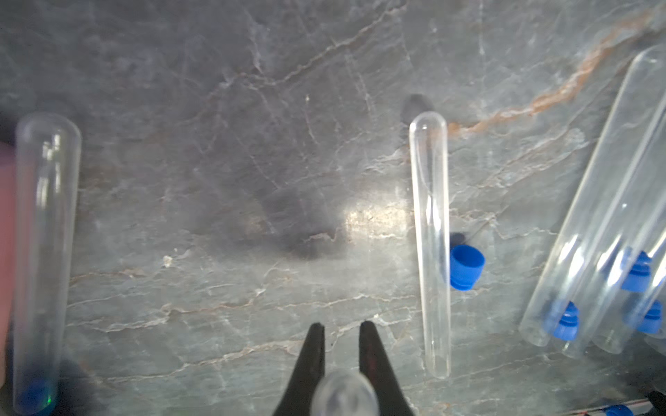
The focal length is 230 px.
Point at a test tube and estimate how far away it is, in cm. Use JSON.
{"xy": [428, 155], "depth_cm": 9.7}
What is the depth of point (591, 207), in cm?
11.9
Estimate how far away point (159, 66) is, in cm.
7.6
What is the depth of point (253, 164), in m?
0.09
